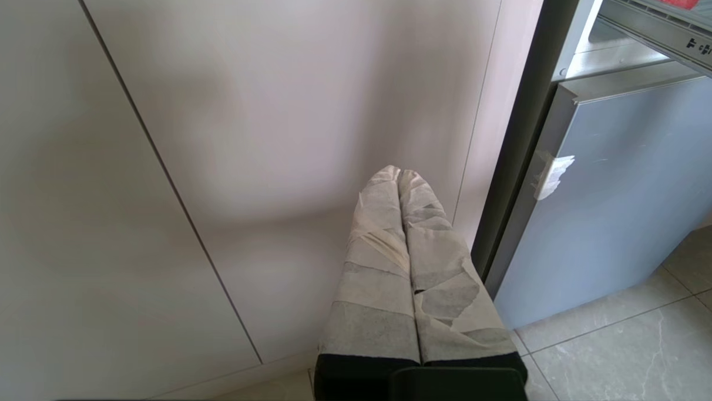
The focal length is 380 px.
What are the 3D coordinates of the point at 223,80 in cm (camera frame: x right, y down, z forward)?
(-14.9, -13.6, 44.0)

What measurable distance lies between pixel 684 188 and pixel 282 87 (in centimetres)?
87.9

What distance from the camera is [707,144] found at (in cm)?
72.3

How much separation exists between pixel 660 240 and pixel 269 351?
102.2cm

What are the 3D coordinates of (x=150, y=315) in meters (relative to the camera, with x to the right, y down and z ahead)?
(-0.359, 0.200, 0.681)

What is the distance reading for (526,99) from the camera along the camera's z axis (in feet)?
2.02

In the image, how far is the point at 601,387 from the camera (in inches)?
40.00

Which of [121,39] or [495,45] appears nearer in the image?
[121,39]

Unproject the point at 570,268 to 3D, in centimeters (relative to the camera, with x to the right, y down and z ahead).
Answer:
(51.3, 16.2, 91.7)

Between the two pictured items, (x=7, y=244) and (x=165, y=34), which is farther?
(x=7, y=244)

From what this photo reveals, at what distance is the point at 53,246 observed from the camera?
1.692 feet

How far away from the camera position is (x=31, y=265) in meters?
0.52

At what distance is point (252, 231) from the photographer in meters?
0.62

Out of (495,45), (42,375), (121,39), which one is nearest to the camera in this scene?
(121,39)

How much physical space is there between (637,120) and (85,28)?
2.413ft

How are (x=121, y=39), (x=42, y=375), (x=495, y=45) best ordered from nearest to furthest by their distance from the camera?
(x=121, y=39) < (x=495, y=45) < (x=42, y=375)

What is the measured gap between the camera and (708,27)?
1.421 feet

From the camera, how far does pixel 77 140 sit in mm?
433

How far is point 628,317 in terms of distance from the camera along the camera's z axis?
114.3cm

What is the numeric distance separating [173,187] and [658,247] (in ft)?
3.82

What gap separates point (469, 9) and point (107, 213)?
52.9cm

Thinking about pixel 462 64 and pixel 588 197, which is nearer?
pixel 462 64

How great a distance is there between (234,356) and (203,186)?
1.691 feet
